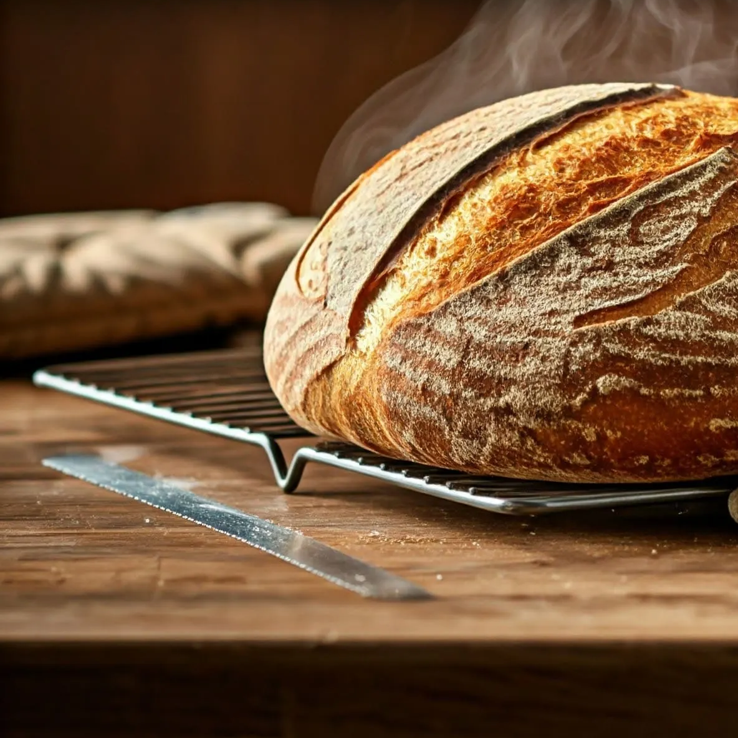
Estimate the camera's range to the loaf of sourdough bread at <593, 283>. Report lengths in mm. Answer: 923 millimeters from the camera.
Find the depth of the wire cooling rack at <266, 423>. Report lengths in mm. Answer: That's 1031 millimeters.
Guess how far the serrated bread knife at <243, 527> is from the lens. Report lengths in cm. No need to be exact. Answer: Roughly 92 centimeters.
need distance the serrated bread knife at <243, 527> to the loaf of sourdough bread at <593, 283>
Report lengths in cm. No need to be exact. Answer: Straight line: 14 centimeters.
